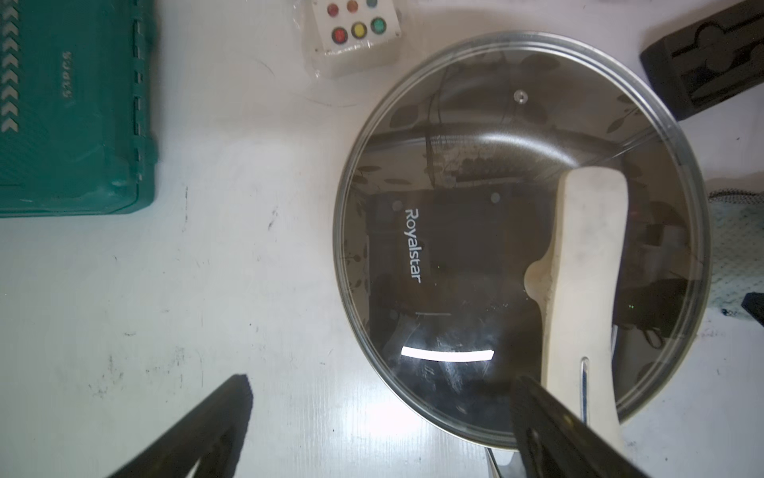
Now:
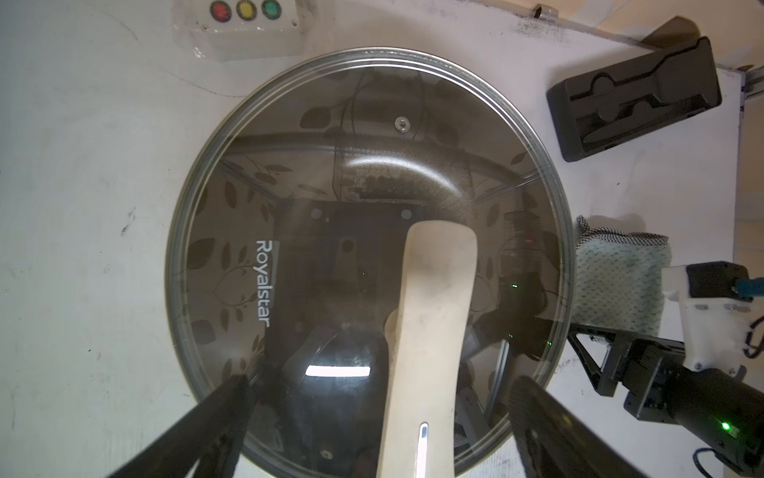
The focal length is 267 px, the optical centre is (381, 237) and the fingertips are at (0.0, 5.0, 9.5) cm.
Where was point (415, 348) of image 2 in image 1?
[574, 285]
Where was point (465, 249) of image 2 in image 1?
[617, 190]
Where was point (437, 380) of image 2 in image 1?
[596, 315]
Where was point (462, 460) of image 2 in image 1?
[618, 409]
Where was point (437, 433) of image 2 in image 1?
[597, 368]
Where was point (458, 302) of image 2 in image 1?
[614, 239]
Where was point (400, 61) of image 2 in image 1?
[505, 44]
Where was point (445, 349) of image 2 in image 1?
[602, 285]
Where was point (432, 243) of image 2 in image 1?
[586, 185]
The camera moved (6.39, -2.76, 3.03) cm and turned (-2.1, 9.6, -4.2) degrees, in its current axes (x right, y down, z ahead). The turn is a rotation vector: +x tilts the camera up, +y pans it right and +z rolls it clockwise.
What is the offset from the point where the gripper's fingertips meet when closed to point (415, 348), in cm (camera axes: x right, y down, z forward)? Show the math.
Same point in image 1: (574, 285)
Lens distortion: small
Without the rotation = (574, 285) rotated by (2.1, -9.6, 4.2) degrees = (509, 282)
Disparity in x = 509 − 415 = 94 px
Pixels from centre = 509 − 381 = 128 px
Depth = (focal length × move right − pixels from centre × move ahead) ÷ disparity = (267 × 6.39 − 128 × 3.03) ÷ 94 = (1706.13 − 387.84) ÷ 94 = 1318.29 ÷ 94 = 14.0 cm
Right of the camera ≈ 1.8 cm
Down from the camera ≈ 5.5 cm
From the fingertips = (right, down, depth) − fingertips = (1.8, 5.5, 14.0) − (0.0, 5.0, 9.5) = (1.8, 0.5, 4.5) cm
Would closing now pinch that exact spot? no
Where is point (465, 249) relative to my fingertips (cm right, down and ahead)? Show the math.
Same point in image 1: (617, 190)
Lens distortion: small
Without the rotation = (617, 190) rotated by (2.1, -9.6, 4.2) degrees = (551, 200)
Disparity in x = 551 − 465 = 86 px
Pixels from centre = 551 − 381 = 170 px
Depth = (focal length × move right − pixels from centre × move ahead) ÷ disparity = (267 × 6.39 − 170 × 3.03) ÷ 86 = (1706.13 − 515.1) ÷ 86 = 1191.03 ÷ 86 = 13.8 cm
Right of the camera = (x − centre x) × depth ÷ focal length = (465 − 381) × 13.8 ÷ 267 = 4.3 cm
Down from the camera = (y − centre y) × depth ÷ focal length = (249 − 237) × 13.8 ÷ 267 = 0.6 cm
From the fingertips = (right, down, depth) − fingertips = (4.3, 0.6, 13.8) − (0.0, 5.0, 9.5) = (4.3, -4.4, 4.3) cm
Would closing now pinch that exact spot? no
